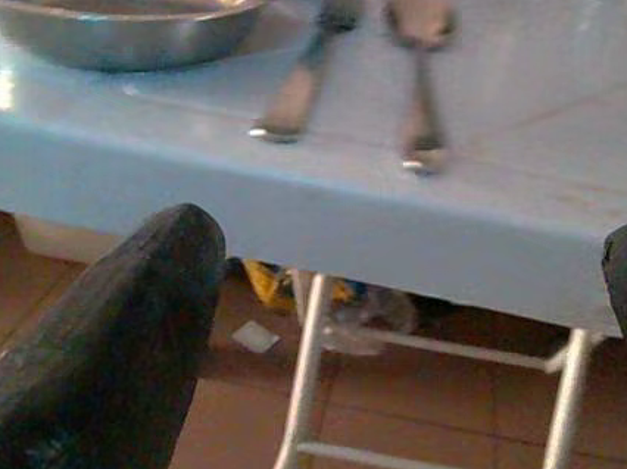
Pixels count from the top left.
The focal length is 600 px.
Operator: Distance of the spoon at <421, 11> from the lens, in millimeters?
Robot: 325 mm.
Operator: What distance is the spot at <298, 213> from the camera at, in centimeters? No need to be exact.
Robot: 19 cm, roughly.
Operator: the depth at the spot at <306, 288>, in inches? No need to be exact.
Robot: Estimated at 35 in.
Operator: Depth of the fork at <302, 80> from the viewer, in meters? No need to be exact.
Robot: 0.24 m or so.
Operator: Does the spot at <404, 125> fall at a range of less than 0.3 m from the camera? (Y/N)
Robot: Y
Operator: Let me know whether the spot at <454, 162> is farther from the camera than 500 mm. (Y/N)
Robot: N
